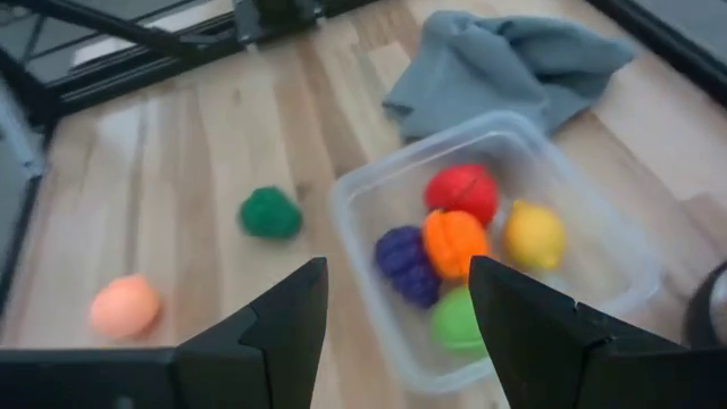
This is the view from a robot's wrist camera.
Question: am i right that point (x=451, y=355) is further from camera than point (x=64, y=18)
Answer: no

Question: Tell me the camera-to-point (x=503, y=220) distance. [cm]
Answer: 31.9 cm

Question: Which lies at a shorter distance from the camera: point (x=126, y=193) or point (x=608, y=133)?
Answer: point (x=608, y=133)

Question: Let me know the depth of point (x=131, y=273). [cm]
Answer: 36.9 cm

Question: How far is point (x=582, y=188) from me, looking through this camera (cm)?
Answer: 24.8 cm

